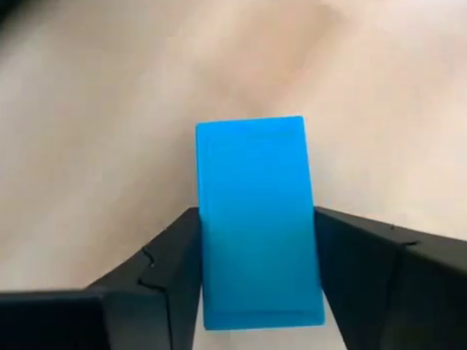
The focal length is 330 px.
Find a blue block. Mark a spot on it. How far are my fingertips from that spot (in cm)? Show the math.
Where the fingertips would meet: pixel (260, 225), depth ≈ 10.9 cm
Blue block: pixel (259, 220), depth ≈ 9.8 cm
Ahead = object depth − fingertip depth = 9.8 − 10.9 = -1.1 cm
Right of the fingertips ≈ -0.2 cm
Down from the fingertips ≈ -0.3 cm
Straight-line distance = √(ahead² + right² + down²) = √((-1.1)² + (-0.2)² + (-0.3)²) = 1.2 cm
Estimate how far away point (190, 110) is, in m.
0.121
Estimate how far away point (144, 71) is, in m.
0.120
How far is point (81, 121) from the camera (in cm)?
11.7
